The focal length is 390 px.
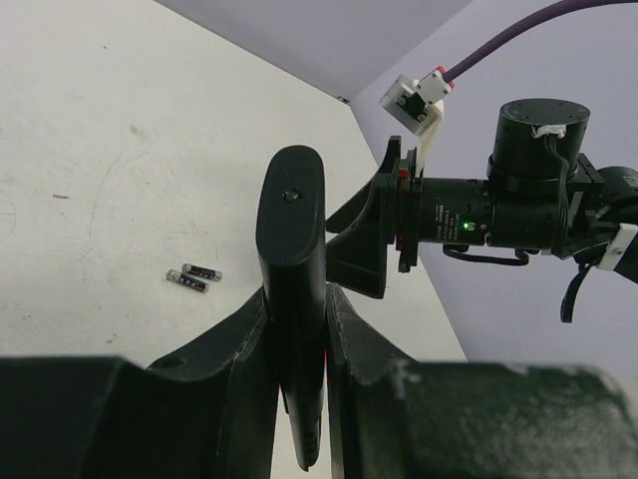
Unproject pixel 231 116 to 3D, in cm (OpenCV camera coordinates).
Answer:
(-12.7, -19.0, 58.1)

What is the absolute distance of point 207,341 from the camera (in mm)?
85

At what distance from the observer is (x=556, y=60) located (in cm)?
75.8

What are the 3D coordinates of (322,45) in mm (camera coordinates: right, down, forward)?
(12, -420, 825)

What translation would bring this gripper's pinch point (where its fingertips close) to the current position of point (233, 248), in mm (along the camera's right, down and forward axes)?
(-92, -11, 309)

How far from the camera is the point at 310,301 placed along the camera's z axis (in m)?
0.09

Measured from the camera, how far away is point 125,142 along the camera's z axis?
41.1cm

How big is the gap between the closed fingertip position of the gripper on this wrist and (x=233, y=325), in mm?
55

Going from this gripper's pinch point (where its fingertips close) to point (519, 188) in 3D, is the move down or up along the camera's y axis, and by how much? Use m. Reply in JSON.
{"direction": "up", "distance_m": 0.057}

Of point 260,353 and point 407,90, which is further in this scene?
point 407,90

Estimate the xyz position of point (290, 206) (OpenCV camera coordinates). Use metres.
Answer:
(-0.006, -0.008, 0.084)

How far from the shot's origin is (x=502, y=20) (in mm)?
819

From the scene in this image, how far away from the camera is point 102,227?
34.8 cm

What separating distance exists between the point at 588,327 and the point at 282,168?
827 mm

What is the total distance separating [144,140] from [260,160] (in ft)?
0.62

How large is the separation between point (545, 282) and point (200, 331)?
0.68 meters

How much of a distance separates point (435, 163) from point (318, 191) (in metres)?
0.87

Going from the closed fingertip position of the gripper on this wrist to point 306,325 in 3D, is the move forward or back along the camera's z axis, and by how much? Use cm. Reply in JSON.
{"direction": "back", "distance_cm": 5.6}

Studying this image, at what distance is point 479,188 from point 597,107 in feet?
1.98

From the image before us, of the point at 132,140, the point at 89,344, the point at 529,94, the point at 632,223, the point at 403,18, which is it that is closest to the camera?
the point at 632,223

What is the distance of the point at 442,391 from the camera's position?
0.03 m

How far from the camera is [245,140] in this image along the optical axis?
1.901 feet

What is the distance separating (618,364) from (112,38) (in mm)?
939

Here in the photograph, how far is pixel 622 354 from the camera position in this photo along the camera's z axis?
0.69m

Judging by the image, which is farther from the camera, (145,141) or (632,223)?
(145,141)

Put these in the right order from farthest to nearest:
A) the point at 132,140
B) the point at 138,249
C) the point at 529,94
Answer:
the point at 529,94
the point at 132,140
the point at 138,249

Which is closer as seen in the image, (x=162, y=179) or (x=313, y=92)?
(x=162, y=179)
